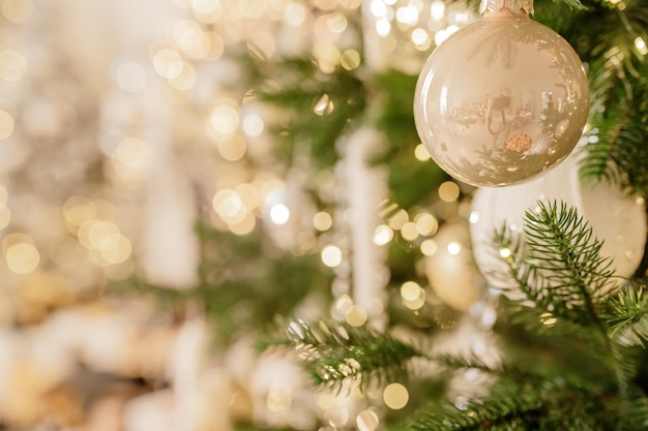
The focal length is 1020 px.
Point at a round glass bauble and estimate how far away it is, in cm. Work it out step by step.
Pixel: (501, 101)
Endpoints: (429, 151), (573, 52)
Span in the image = √((573 − 429)² + (151 − 52)²) = 175 px
Real span ≈ 8.3 cm
Distance = focal length × real span ÷ span in the image = 1020 × 8.3 ÷ 175 = 48.4 cm
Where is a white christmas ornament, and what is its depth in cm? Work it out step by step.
Pixel: (453, 268)
Endpoints: (447, 223), (460, 310)
Span in the image = √((460 − 447)² + (310 − 223)²) = 88 px
Real span ≈ 6.5 cm
Distance = focal length × real span ÷ span in the image = 1020 × 6.5 ÷ 88 = 75.3 cm
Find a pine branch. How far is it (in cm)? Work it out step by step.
Pixel: (349, 355)
Endpoints: (284, 341), (423, 358)
Span in the image = √((423 − 284)² + (358 − 341)²) = 140 px
Real span ≈ 8.3 cm
Distance = focal length × real span ÷ span in the image = 1020 × 8.3 ÷ 140 = 60.5 cm
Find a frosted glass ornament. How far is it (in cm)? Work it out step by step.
Pixel: (571, 191)
Endpoints: (472, 214), (644, 218)
Span in the image = √((644 − 472)² + (218 − 214)²) = 172 px
Real span ≈ 9.5 cm
Distance = focal length × real span ÷ span in the image = 1020 × 9.5 ÷ 172 = 56.3 cm
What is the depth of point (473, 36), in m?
0.489
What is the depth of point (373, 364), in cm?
59.2
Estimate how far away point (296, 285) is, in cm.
98.7
